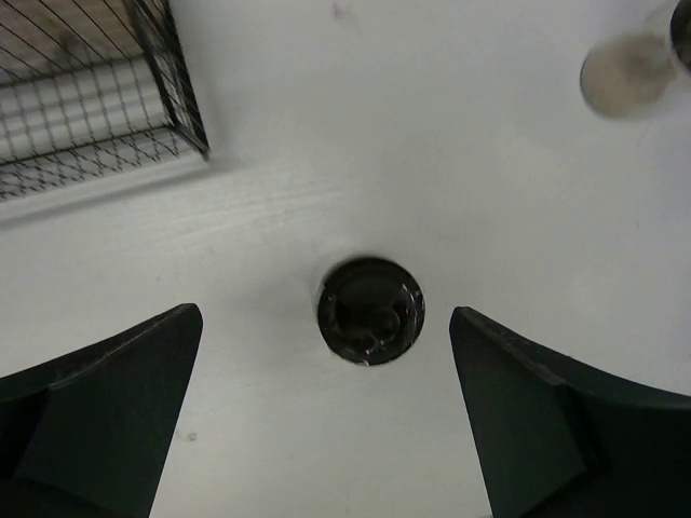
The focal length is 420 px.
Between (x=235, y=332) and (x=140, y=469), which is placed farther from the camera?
(x=235, y=332)

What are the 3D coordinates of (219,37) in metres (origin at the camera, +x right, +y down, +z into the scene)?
(-0.092, -0.173, 0.317)

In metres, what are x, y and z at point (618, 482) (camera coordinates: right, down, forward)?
(0.041, 0.032, 0.061)

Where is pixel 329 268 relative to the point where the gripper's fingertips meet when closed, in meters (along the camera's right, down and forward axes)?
(-0.003, -0.015, 0.188)

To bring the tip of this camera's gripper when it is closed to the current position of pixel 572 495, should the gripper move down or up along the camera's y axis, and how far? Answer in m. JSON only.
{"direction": "down", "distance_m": 0.023}

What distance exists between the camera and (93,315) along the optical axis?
0.323 meters

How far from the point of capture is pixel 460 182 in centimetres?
34.2

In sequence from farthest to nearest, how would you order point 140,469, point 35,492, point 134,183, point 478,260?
point 478,260, point 134,183, point 140,469, point 35,492

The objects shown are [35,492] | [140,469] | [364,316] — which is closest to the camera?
[35,492]

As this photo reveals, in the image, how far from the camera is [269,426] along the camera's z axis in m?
0.342

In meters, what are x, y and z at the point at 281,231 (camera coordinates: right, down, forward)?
(-0.047, -0.027, 0.331)

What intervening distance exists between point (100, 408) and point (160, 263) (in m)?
0.252

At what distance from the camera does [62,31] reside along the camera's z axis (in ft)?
0.991

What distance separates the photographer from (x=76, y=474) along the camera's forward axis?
0.082m

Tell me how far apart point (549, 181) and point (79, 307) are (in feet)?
1.276

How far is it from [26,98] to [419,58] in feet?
0.973

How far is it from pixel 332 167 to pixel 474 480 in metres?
0.292

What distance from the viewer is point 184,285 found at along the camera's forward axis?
1.074 feet

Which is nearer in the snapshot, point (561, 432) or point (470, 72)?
point (561, 432)

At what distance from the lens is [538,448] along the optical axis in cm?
8.3

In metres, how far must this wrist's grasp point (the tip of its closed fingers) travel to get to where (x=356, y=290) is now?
0.079

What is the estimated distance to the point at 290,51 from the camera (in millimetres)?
322

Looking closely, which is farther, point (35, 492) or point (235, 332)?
point (235, 332)

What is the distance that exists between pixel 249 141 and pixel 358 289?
6.53 inches

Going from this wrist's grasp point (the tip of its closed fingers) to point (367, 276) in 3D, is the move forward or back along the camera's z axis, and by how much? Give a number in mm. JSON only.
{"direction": "forward", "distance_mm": 79}

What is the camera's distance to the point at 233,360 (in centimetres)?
33.5

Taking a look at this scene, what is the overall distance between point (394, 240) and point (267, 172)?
114mm
